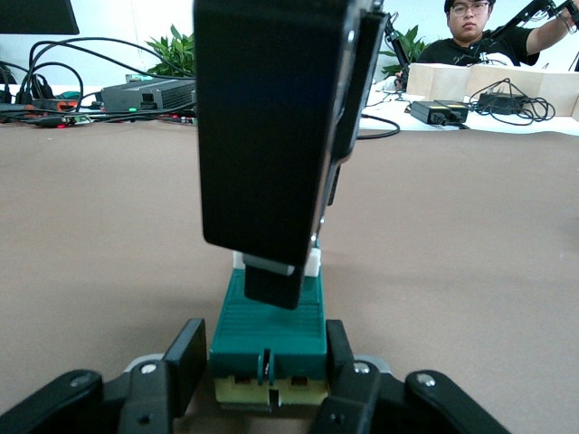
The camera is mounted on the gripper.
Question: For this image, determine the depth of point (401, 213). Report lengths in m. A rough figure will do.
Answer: Approximately 0.30 m.

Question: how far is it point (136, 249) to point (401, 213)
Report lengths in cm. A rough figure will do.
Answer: Approximately 21 cm.

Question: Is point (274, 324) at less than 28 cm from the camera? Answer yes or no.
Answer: Yes.

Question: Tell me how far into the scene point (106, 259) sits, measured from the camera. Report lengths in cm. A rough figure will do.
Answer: Approximately 23 cm.

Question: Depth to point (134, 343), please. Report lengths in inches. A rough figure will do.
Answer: Approximately 7 in.

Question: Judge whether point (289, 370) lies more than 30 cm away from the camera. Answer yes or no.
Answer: No.

